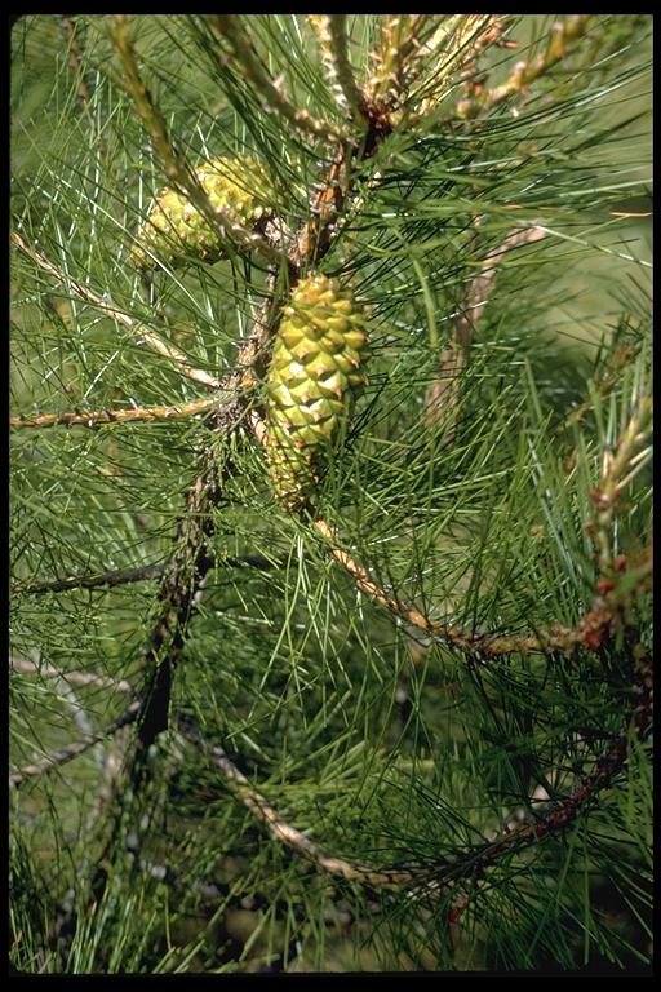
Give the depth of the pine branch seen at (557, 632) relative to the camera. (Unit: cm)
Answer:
~62.9 centimeters
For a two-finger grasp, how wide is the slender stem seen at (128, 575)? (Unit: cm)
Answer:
~0.7 centimeters
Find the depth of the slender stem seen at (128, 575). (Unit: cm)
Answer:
~79.9 centimeters
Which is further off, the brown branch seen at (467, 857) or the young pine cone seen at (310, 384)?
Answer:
the brown branch
